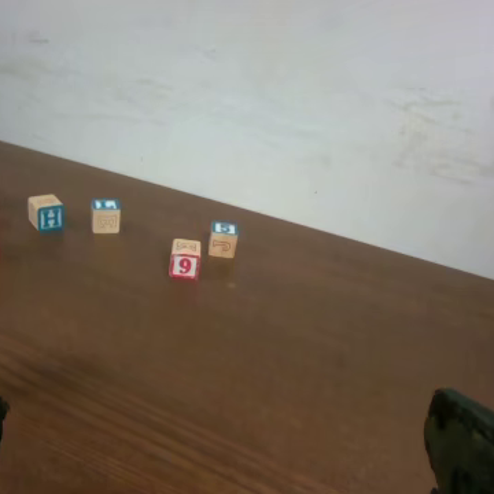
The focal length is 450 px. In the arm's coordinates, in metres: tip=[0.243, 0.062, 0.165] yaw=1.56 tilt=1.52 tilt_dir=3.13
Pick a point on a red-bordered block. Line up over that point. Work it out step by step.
Red-bordered block: at (183, 262)
Where the gripper would land: below the picture
Offset right in the picture ≈ -0.012 m
Offset up in the picture ≈ 0.330 m
Picture right, in the arm's axes = (cos(yaw), sin(yaw)) = (cos(1.56), sin(1.56)) = (0.011, 1.000)
Picture up, in the arm's axes = (-sin(yaw), cos(yaw)) = (-1.000, 0.011)
Move = offset right * picture right + offset up * picture up = -0.012 * (0.011, 1.000) + 0.330 * (-1.000, 0.011) = (-0.330, -0.008) m
Target = tip + move = (0.243, 0.062) + (-0.330, -0.008) = (-0.087, 0.054) m
Length of the move = sqrt((-0.330)^2 + (-0.008)^2) = 0.330 m
Lined up before moving (within 0.02 m)? 0.330 >= 0.02, so no
